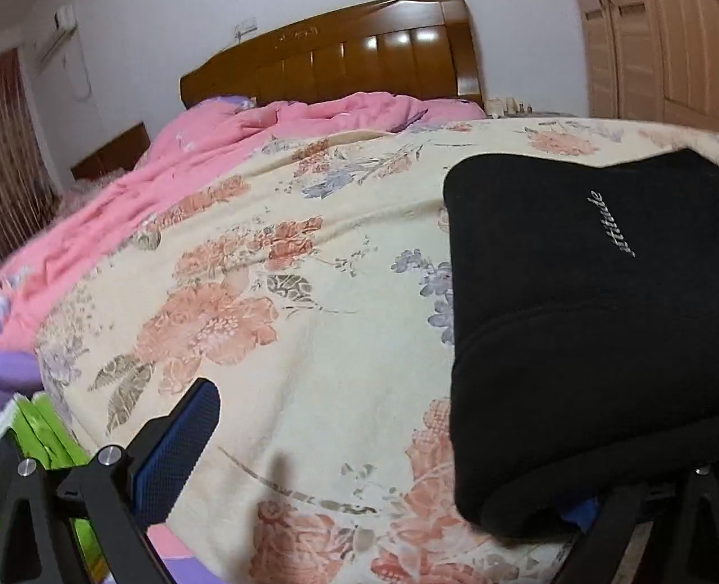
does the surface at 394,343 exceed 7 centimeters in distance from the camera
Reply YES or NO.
YES
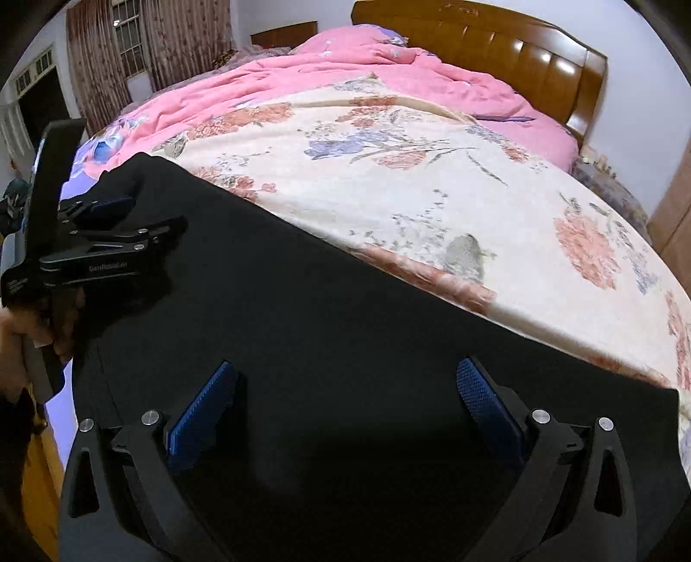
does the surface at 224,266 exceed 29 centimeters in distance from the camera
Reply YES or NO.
NO
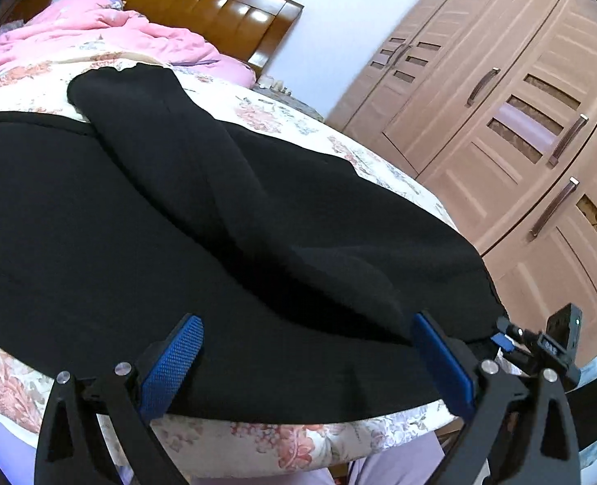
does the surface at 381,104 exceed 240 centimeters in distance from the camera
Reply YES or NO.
NO
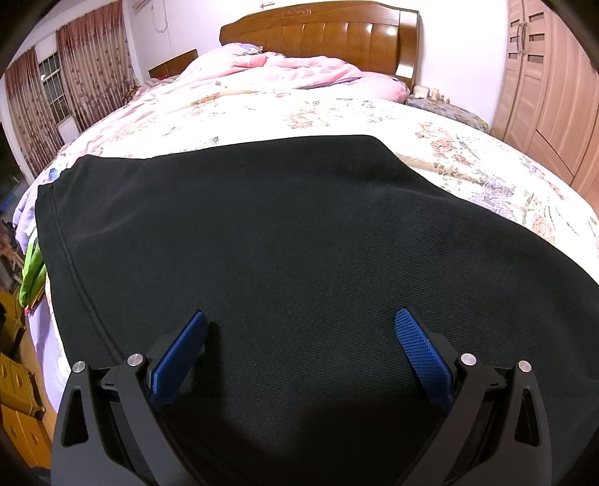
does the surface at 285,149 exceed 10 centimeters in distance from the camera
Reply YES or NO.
YES
